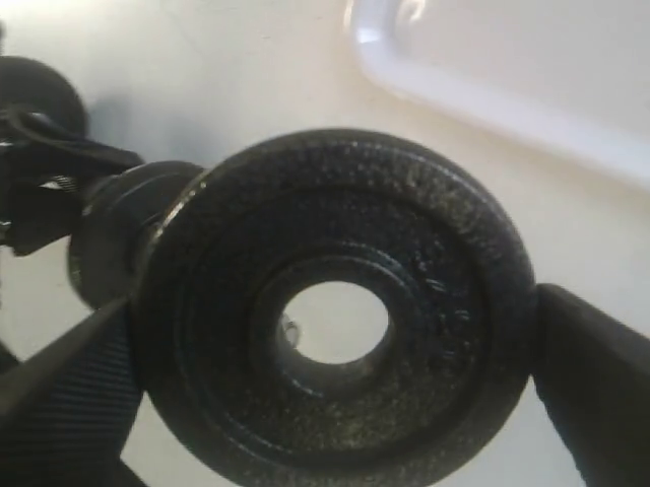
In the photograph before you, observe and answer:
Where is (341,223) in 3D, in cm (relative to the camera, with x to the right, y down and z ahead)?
(0.4, 0.0, 10.5)

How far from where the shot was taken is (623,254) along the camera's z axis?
21.3 centimetres

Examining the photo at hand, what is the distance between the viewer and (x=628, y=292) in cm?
21.3

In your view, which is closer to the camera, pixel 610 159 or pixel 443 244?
pixel 443 244

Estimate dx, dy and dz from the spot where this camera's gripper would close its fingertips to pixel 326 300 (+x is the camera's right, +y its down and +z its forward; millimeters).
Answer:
(2, 13, 166)

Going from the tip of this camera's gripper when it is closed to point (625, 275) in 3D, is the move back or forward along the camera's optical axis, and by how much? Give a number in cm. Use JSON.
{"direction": "forward", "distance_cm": 9.3}

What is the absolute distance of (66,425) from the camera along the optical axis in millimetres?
88

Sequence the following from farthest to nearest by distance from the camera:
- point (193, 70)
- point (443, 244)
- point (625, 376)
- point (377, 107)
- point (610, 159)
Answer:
1. point (193, 70)
2. point (377, 107)
3. point (610, 159)
4. point (443, 244)
5. point (625, 376)

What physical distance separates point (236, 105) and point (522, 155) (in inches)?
6.58

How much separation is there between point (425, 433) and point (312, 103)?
0.665ft

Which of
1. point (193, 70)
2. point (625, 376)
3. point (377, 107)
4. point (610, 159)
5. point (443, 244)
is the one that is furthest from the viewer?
point (193, 70)

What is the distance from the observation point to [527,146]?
0.226m

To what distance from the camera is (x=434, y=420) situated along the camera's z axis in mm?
112

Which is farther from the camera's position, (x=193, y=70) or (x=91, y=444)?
(x=193, y=70)

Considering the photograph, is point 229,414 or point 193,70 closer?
point 229,414

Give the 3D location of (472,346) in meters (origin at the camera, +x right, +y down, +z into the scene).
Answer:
(0.032, 0.027, 0.109)

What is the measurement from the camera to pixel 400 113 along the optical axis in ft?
0.832

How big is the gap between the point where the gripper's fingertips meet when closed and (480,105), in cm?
16.0

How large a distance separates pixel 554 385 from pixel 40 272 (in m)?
0.421

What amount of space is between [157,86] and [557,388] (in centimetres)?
30.5

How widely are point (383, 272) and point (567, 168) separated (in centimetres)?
15.0

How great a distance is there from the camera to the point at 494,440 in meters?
0.245

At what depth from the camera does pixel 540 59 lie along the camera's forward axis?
0.724 feet

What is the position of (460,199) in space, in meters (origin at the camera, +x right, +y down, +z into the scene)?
(0.028, -0.005, 0.102)

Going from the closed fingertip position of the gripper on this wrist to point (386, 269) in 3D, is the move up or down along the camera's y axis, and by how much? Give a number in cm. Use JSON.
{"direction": "up", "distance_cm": 2.2}

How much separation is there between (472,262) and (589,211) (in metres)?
0.140

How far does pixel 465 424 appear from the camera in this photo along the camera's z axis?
0.110m
